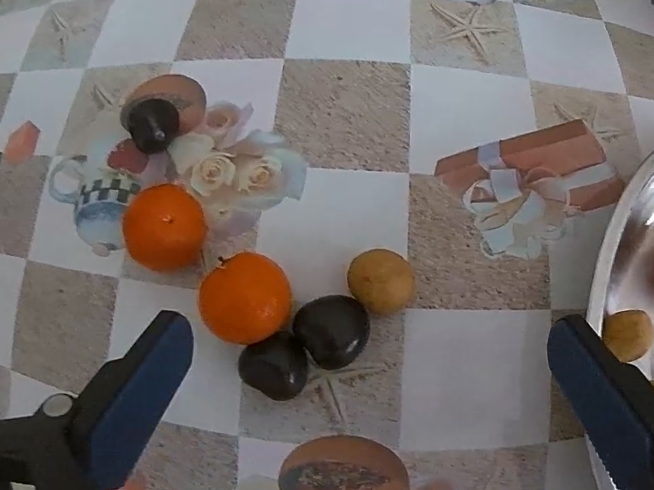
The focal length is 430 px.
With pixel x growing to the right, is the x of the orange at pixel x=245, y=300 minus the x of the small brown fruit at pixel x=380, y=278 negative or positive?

Negative.

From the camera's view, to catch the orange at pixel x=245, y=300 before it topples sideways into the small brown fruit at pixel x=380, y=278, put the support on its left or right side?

Right.

